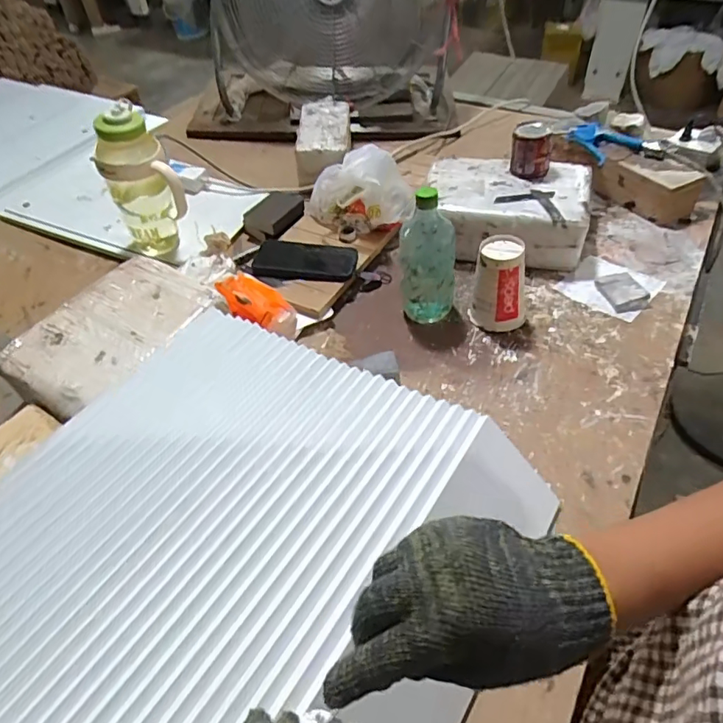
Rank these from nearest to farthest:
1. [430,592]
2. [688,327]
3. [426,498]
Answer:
[430,592] < [426,498] < [688,327]

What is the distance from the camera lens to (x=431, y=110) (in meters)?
1.287

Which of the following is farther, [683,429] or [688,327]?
[683,429]

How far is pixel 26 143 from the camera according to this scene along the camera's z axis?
1518 mm

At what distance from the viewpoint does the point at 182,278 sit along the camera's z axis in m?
0.794

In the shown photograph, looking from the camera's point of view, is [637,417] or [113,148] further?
[113,148]

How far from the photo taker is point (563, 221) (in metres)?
0.825

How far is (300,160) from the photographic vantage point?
1.094 metres

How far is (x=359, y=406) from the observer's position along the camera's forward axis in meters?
0.601

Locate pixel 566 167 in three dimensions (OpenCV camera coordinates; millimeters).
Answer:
(355, -336, 927)

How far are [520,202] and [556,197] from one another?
0.060 metres

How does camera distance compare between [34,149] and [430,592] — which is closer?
[430,592]

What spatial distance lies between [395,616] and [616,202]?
96.3 centimetres

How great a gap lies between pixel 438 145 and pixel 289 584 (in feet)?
3.536

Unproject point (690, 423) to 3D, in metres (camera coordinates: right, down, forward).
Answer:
(0.943, 0.178, 1.534)

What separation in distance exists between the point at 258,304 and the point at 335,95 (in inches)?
27.96

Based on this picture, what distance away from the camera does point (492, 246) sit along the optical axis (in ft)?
2.484

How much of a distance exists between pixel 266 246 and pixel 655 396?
64.6 centimetres

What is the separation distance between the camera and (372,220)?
37.07 inches

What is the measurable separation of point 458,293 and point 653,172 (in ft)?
1.361

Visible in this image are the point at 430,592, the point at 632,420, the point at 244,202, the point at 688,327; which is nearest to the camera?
the point at 430,592

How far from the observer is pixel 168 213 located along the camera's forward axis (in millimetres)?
912

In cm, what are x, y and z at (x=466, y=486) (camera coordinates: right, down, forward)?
(11.0, 13.1, 56.1)
